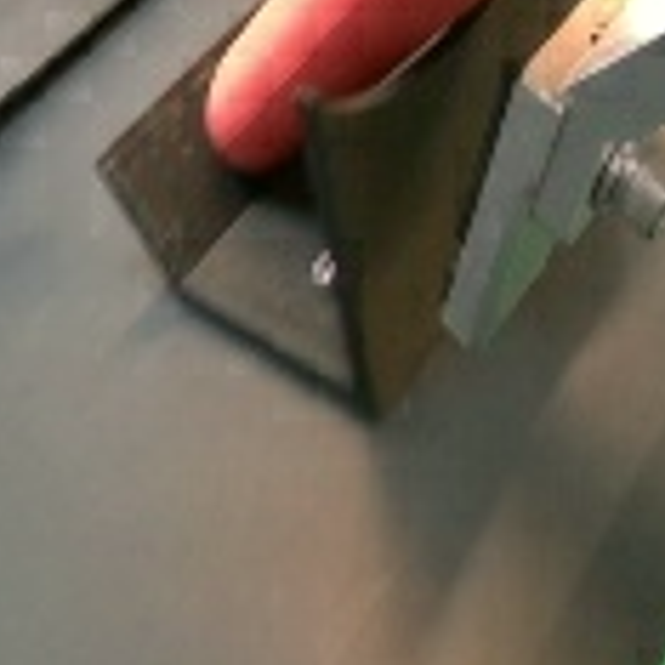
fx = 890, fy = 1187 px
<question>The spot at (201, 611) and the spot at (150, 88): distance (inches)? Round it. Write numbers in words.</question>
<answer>eight inches</answer>
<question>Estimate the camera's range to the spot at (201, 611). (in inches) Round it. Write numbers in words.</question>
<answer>nine inches</answer>
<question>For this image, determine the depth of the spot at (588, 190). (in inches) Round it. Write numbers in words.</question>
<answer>five inches</answer>
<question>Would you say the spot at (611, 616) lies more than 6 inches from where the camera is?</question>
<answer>yes</answer>
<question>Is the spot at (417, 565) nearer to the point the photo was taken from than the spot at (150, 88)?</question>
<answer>yes</answer>
